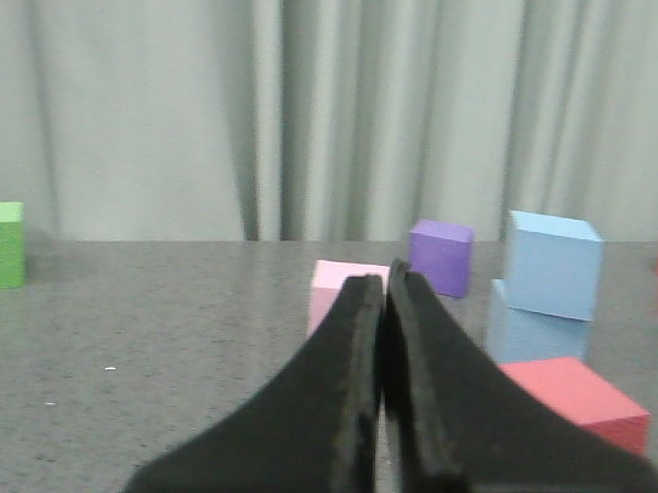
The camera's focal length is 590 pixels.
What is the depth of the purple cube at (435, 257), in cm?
61.9
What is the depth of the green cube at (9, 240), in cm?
52.7
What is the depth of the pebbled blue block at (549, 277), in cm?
46.2
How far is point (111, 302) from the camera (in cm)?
51.5
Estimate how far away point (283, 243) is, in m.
0.72
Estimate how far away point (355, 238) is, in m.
0.80
